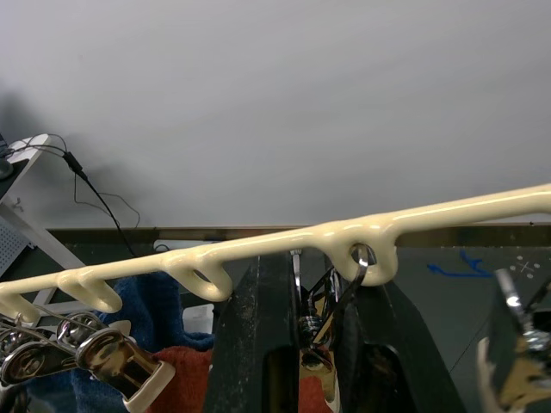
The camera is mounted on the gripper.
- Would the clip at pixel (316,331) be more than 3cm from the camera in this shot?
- Yep
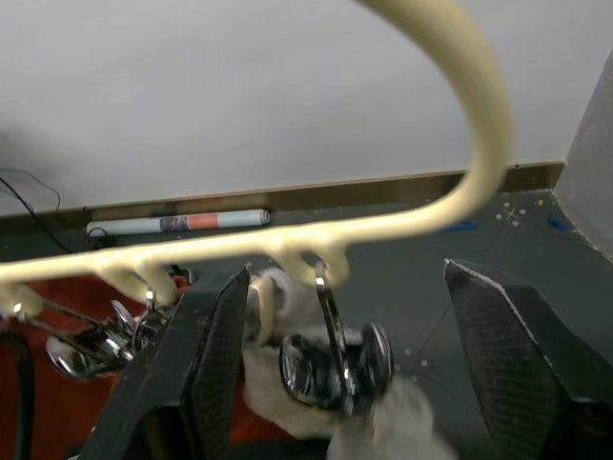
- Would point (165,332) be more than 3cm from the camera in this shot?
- Yep
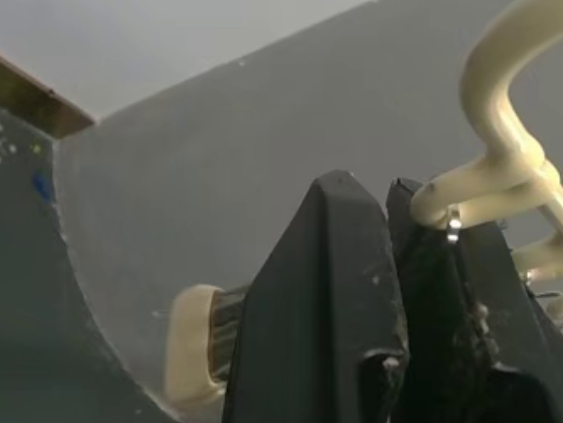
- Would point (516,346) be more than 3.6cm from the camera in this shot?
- Yep
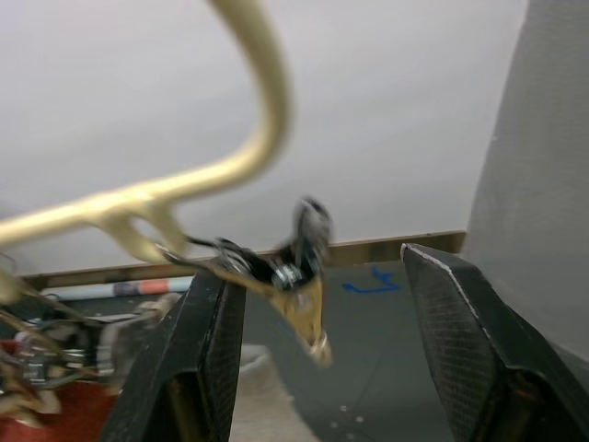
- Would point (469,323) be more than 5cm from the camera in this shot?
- Yep
